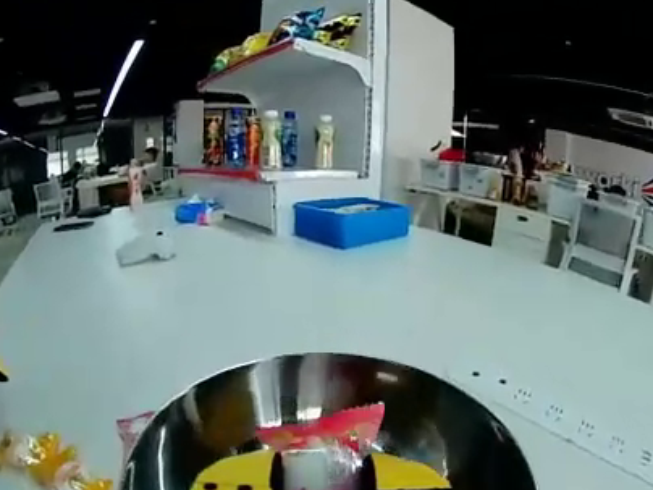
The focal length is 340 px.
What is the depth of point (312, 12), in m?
0.765
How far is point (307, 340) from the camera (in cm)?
41.7
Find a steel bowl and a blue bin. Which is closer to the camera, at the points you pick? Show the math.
Steel bowl: pixel (438, 426), depth ≈ 18.7 cm
Blue bin: pixel (315, 219), depth ≈ 81.9 cm
Compare the depths: 18.7 < 81.9
Answer: steel bowl
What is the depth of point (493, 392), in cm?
32.1
